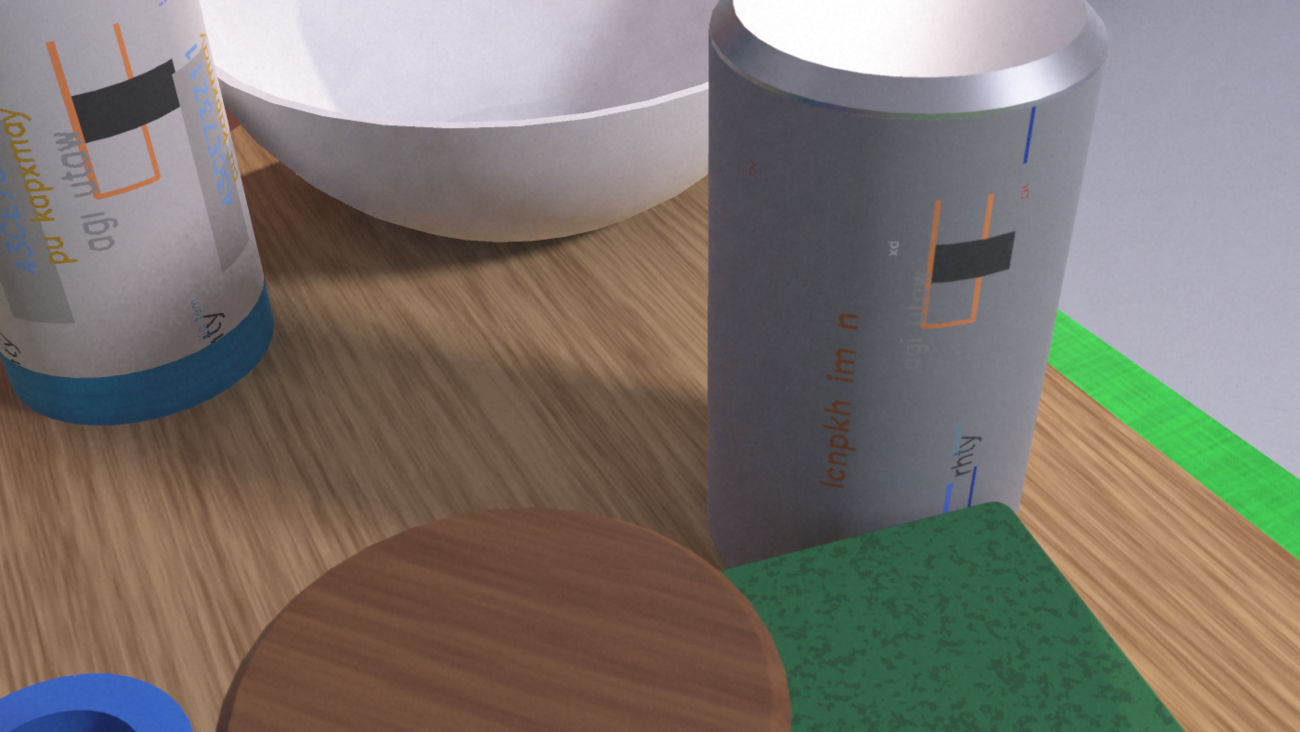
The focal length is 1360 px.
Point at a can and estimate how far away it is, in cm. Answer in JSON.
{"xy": [884, 254], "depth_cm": 21.9}
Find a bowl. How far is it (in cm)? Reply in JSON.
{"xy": [474, 84], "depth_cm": 46.6}
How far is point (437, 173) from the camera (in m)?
0.335
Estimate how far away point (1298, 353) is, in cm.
145.0
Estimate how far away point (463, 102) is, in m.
0.460
